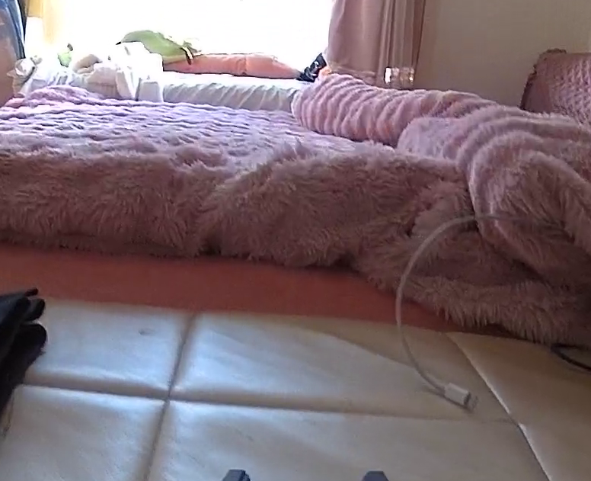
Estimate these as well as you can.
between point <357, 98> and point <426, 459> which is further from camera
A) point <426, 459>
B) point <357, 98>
B) point <357, 98>
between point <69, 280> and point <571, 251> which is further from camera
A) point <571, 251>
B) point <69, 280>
B) point <69, 280>
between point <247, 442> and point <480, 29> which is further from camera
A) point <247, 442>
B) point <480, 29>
B) point <480, 29>
